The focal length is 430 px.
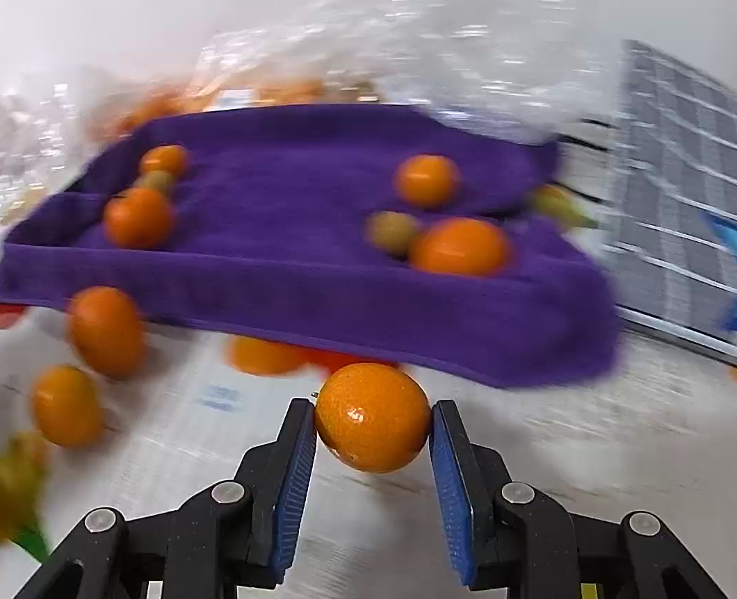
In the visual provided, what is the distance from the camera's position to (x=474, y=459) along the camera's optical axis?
0.088 m

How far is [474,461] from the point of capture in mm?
87

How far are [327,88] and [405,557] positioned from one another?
39.4 centimetres

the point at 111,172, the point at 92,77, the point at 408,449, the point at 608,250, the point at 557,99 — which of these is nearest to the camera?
the point at 408,449

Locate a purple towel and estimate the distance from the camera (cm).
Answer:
[294,281], 16.8 cm

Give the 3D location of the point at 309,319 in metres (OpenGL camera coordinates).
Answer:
(-0.024, -0.008, -0.176)

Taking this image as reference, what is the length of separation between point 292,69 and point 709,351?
0.432m

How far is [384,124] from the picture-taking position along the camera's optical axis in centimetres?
30.9

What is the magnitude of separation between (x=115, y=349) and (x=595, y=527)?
0.598 feet

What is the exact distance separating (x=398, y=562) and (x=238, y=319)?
0.122 metres

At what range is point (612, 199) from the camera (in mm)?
228

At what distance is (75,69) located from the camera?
1.098ft

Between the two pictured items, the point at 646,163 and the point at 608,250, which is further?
the point at 646,163

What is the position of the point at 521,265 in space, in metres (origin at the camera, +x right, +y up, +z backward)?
(0.060, 0.013, -0.161)

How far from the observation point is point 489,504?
0.073 m

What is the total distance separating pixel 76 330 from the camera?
15.8 cm

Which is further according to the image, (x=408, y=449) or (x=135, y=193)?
(x=135, y=193)

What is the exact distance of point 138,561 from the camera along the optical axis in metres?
0.061
